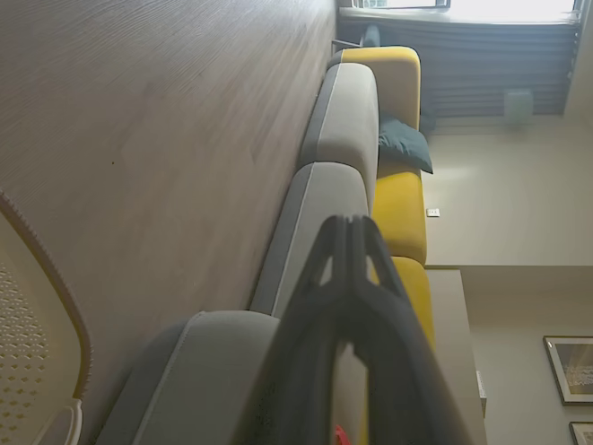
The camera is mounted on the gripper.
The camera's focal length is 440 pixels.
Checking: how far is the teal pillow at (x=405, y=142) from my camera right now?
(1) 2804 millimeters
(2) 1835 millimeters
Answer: 1
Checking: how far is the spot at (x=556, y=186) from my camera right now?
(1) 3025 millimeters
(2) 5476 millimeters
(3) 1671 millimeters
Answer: 1
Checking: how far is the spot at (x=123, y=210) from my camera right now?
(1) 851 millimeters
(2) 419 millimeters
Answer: 1
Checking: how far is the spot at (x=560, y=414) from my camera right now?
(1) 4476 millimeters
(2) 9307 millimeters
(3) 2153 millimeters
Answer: 3
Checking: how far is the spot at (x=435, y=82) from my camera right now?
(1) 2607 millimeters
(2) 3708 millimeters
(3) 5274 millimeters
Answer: 2
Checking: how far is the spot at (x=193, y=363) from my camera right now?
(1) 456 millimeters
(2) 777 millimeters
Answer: 2
